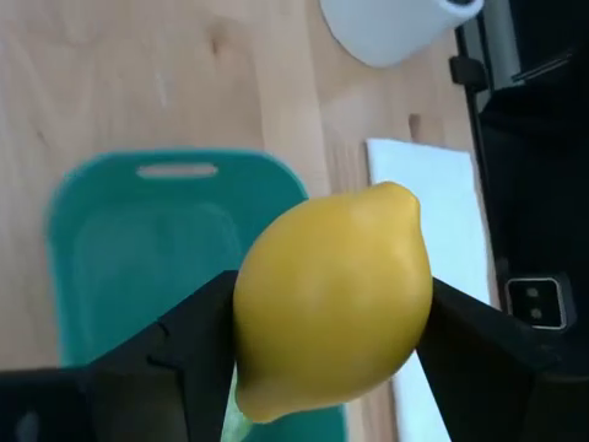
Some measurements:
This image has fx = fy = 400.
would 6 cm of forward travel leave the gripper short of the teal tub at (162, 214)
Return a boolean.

true

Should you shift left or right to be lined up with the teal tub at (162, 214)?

left

